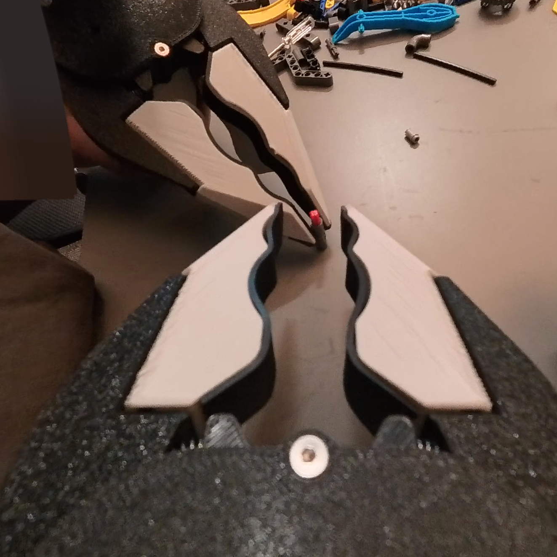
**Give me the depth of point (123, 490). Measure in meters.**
approximately 0.055 meters

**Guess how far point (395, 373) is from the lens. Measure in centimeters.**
approximately 6.9 centimeters

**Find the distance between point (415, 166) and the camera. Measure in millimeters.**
approximately 195 millimeters

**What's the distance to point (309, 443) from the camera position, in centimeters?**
approximately 6.1 centimeters

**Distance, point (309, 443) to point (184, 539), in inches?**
approximately 0.8 inches

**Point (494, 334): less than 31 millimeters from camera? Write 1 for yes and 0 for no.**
0

